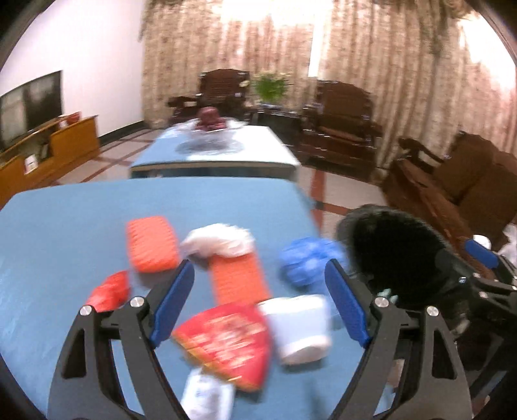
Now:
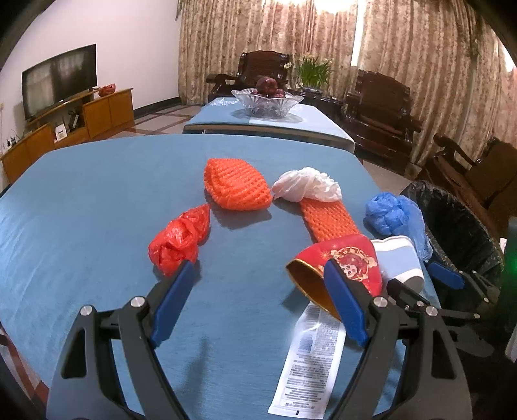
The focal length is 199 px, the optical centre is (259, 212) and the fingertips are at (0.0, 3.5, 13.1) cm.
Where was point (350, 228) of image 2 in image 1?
[255, 285]
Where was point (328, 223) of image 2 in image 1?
[232, 281]
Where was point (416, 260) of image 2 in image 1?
[320, 324]
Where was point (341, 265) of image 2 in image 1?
[224, 333]
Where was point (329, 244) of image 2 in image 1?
[217, 310]
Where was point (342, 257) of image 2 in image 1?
[226, 323]
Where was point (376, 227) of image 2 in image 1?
[290, 279]
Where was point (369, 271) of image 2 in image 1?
[252, 338]
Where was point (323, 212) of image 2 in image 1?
[231, 268]
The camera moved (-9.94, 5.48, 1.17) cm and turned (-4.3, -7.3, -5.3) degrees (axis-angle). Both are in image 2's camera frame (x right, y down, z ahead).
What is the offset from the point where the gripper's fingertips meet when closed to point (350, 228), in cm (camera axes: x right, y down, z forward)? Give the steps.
Same point in image 1: (255, 285)
Lens distortion: too large to triangulate
Depth ≈ 23.8 cm
Right of the camera ≈ 11.8 cm
Down from the camera ≈ 2.1 cm
Offset = (right, down, depth) − fingertips = (11.8, 2.1, 23.8) − (0.0, 3.5, 13.1) = (11.8, -1.4, 10.7) cm
Between the fingers? no
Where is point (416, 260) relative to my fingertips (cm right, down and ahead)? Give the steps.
Same point in image 1: (320, 324)
Lens distortion: too large to triangulate
Depth ≈ 16.3 cm
Right of the camera ≈ 17.2 cm
Down from the camera ≈ 5.3 cm
Offset = (right, down, depth) − fingertips = (17.2, 5.3, 16.3) − (0.0, 3.5, 13.1) = (17.2, 1.8, 3.2) cm
Between the fingers? no
